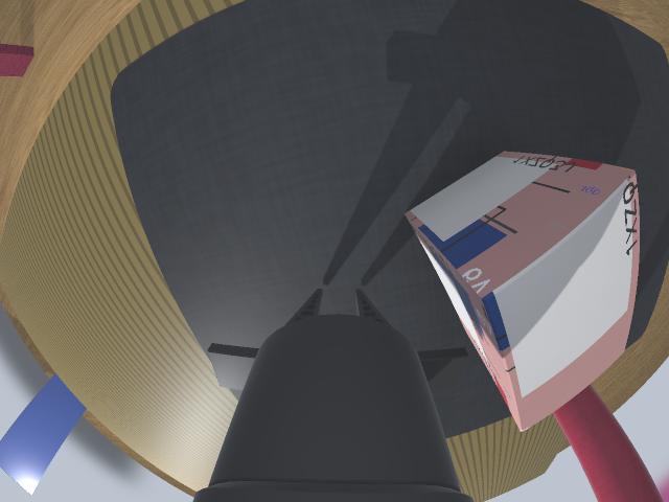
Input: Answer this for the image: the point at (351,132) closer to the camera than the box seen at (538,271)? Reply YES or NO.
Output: NO
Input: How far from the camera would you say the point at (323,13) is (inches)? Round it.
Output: 4 in
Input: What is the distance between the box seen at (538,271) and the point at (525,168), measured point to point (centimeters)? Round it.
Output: 7 cm
